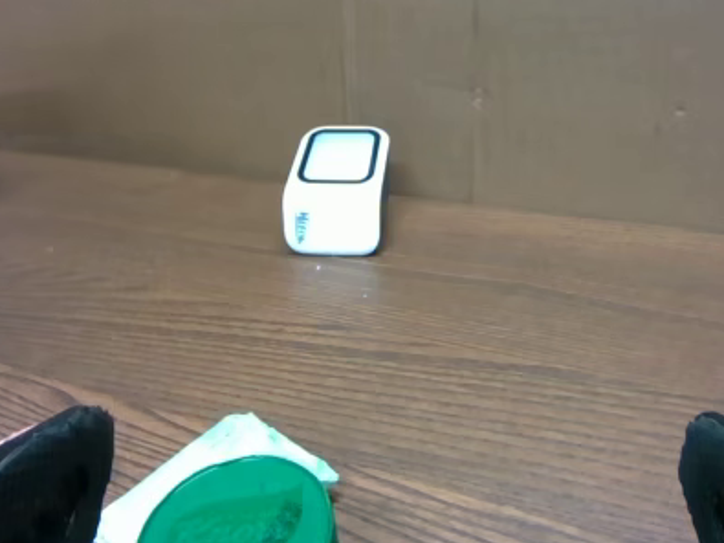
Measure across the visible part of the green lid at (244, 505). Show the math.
True size ~ 6.2 cm
Endpoints: (158, 505), (330, 505)
Size in the image = 330 - 158 = 172 px
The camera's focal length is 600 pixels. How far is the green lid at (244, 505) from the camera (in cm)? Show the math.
Distance from the camera = focal length * true size / size in the image = 600 * 6.2 / 172 = 21.6 cm
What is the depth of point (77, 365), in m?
0.41
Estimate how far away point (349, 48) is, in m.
0.64
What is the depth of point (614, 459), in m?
0.33
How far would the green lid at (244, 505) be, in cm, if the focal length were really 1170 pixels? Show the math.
Distance from the camera = focal length * true size / size in the image = 1170 * 6.2 / 172 = 42.2 cm
